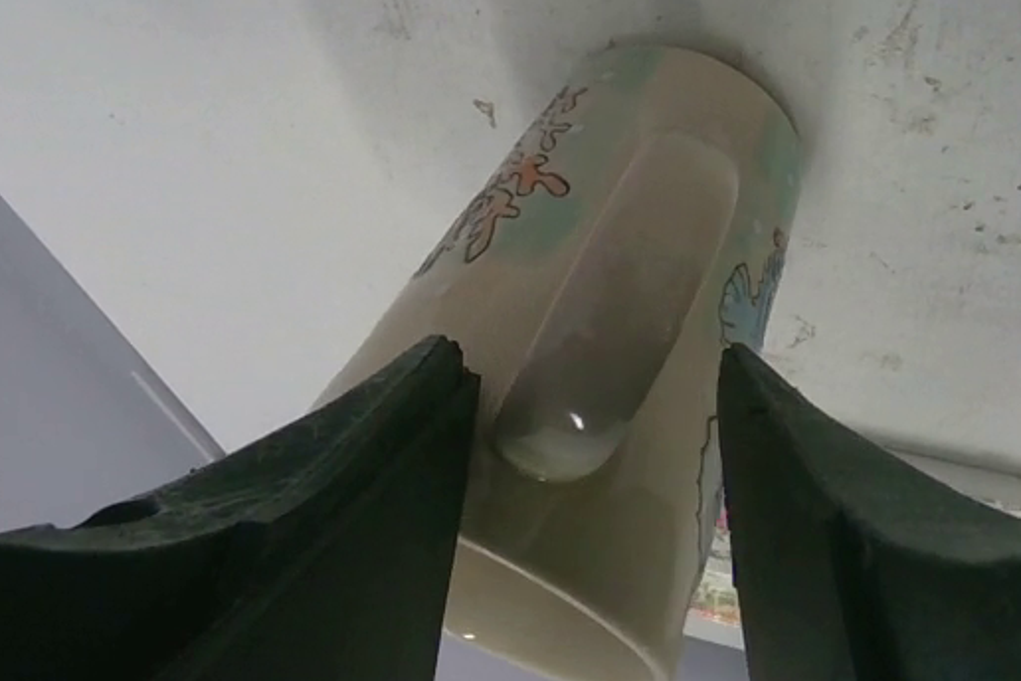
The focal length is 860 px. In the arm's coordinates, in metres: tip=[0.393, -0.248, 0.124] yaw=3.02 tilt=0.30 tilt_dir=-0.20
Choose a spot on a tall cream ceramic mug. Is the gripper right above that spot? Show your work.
Tall cream ceramic mug: pixel (600, 270)
Spot straight below the gripper: (586, 357)
Offset right in the picture ≈ -0.005 m
Offset up in the picture ≈ -0.002 m
Picture right, in the arm's axes = (cos(yaw), sin(yaw)) = (cos(3.02), sin(3.02)) = (-0.993, 0.121)
Picture up, in the arm's axes = (-sin(yaw), cos(yaw)) = (-0.121, -0.993)
Move = offset right · picture right + offset up · picture up = -0.005 · (-0.993, 0.121) + (-0.002) · (-0.121, -0.993) = (0.005, 0.001) m
New position = tip + move = (0.393, -0.248) + (0.005, 0.001) = (0.398, -0.247) m
Distance to move = √(0.005² + 0.001²) = 0.005 m
Lined up (within 0.02 m)? 0.005 < 0.02, so yes
